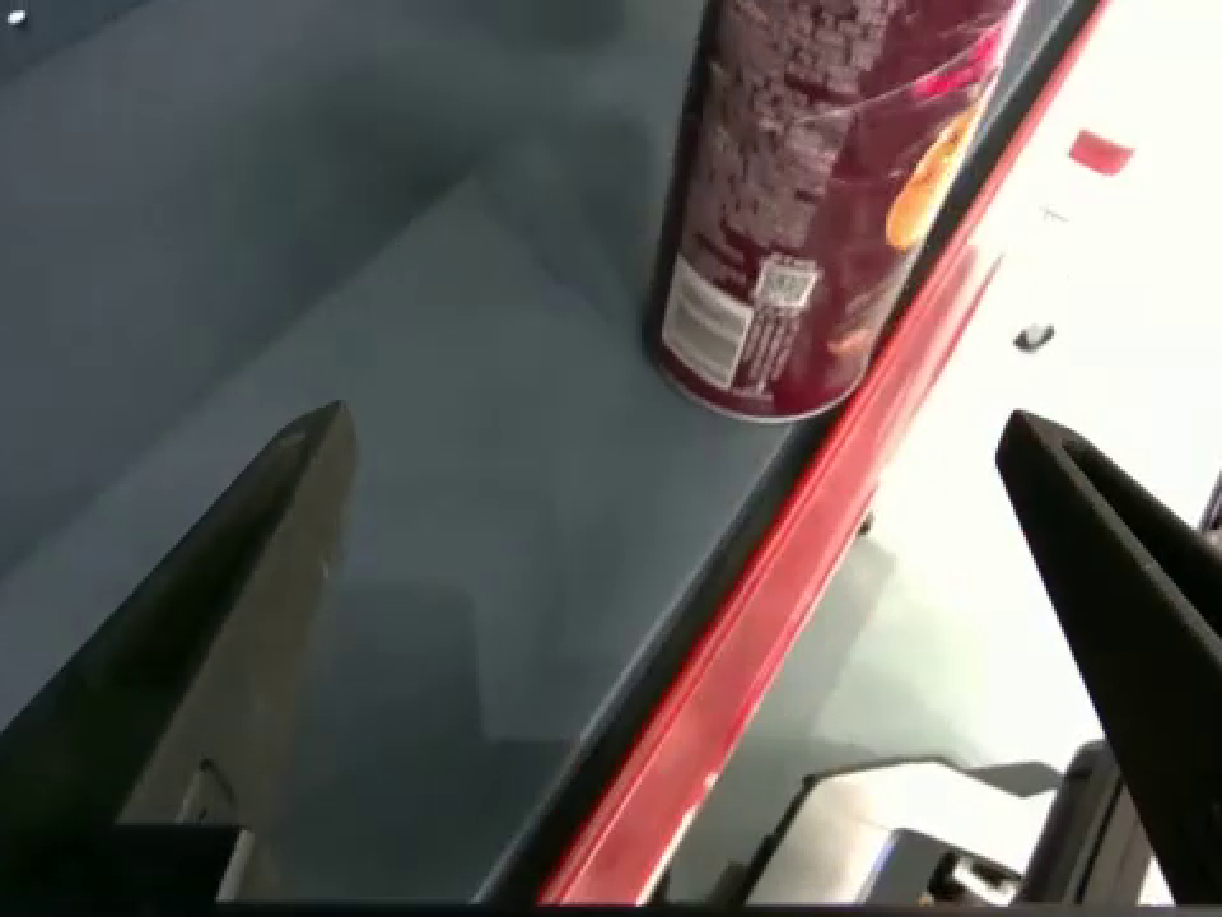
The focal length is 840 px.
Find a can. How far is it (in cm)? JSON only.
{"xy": [843, 85], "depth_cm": 14.9}
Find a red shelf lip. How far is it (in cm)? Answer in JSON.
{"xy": [612, 864], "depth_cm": 18.7}
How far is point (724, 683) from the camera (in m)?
0.21
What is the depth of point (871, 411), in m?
0.25
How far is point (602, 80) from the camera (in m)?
0.30
